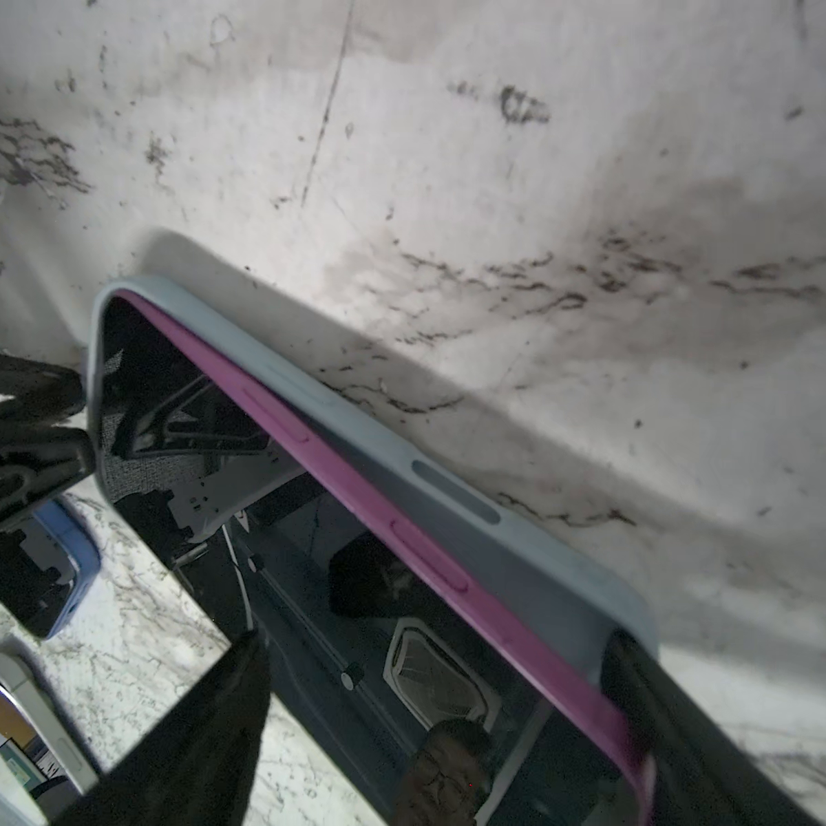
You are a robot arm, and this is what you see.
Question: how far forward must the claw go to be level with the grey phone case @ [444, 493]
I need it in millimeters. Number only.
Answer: 16

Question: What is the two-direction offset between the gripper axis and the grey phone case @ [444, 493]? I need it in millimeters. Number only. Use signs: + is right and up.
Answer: (2, 28)

